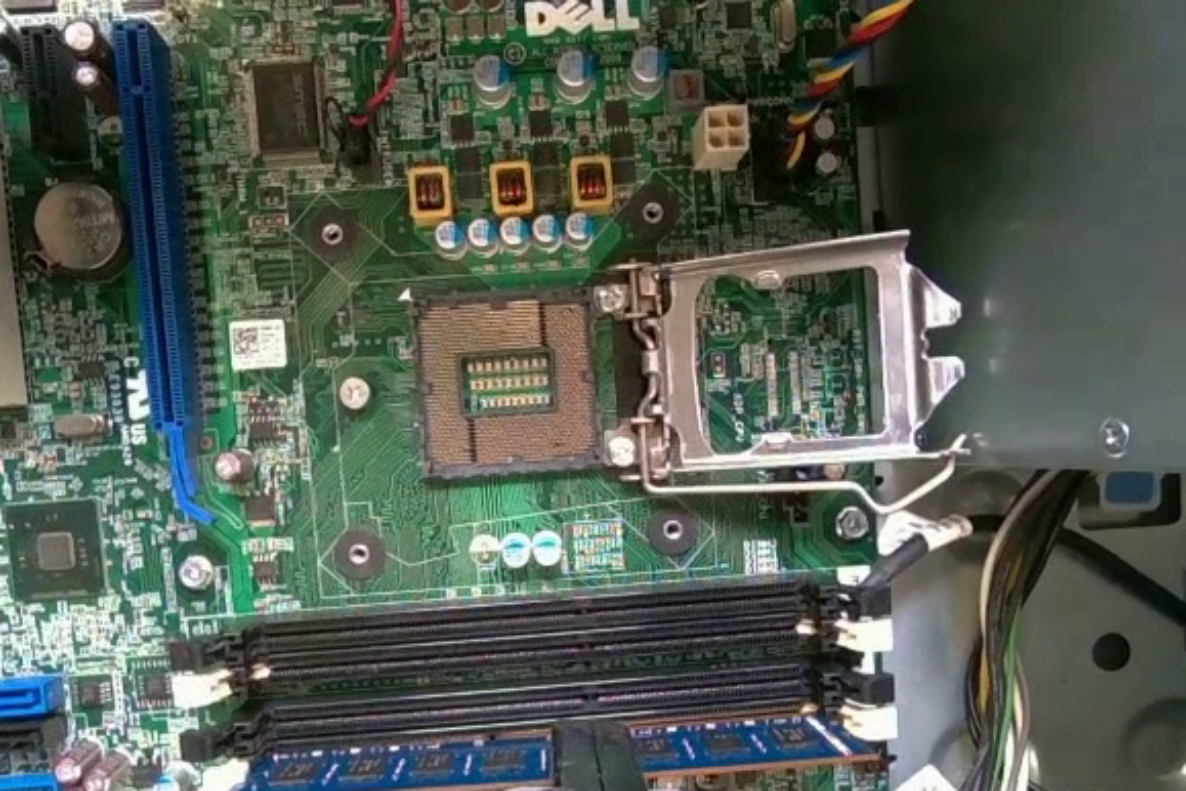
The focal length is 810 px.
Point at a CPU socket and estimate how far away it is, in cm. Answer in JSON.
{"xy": [513, 378], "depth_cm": 19.1}
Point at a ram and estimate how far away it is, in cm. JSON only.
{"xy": [736, 746], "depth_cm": 17.6}
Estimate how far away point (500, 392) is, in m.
0.191
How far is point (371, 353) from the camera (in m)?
0.191
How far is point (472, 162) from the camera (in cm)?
18.8
